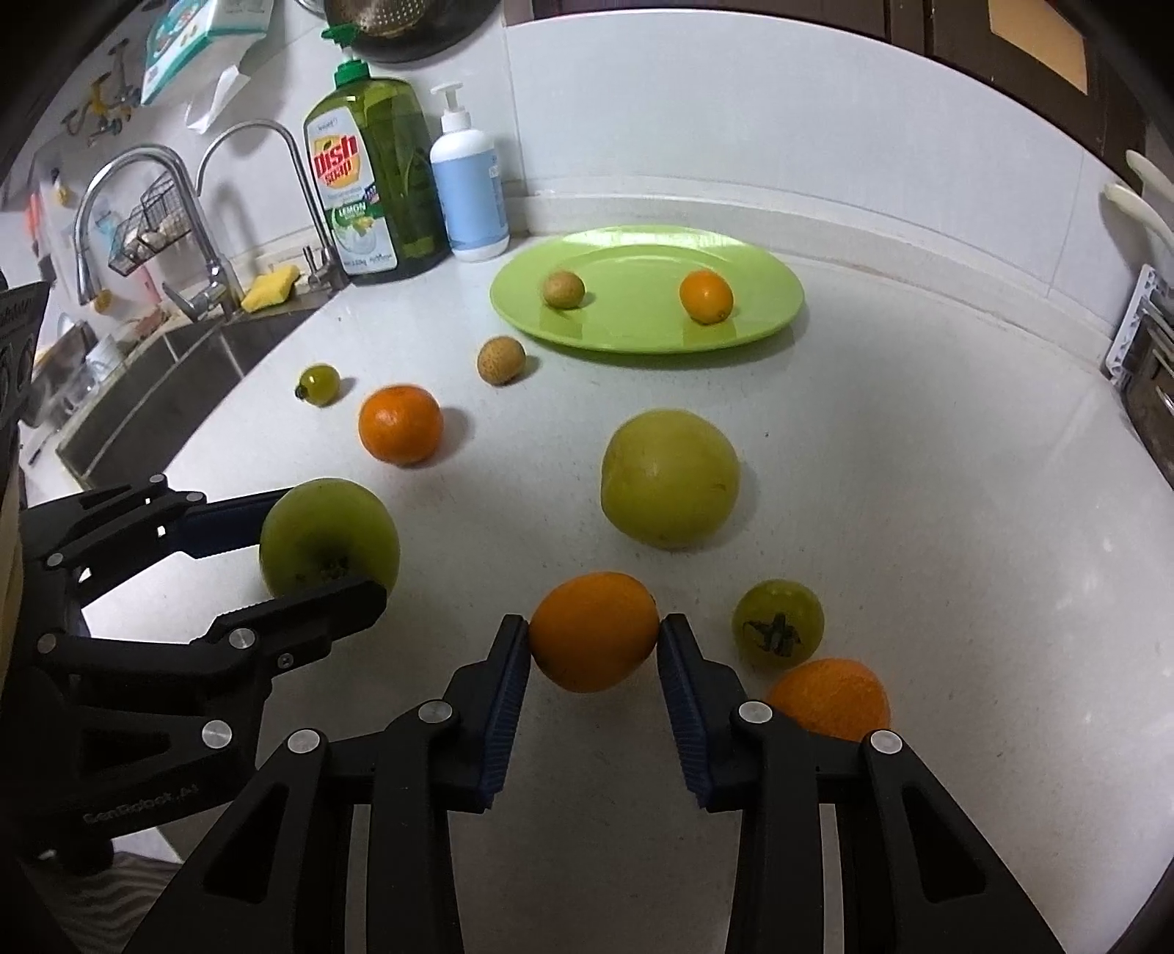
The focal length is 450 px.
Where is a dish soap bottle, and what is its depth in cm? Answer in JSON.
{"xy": [375, 175], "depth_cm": 28.9}
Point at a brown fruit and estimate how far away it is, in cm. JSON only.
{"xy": [500, 360], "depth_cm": 23.2}
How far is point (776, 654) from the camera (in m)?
0.122
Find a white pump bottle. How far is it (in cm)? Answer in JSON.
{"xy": [467, 191], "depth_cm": 32.2}
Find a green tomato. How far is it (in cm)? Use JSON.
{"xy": [779, 622], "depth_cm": 12.3}
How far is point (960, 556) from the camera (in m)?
0.153
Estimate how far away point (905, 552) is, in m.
0.159
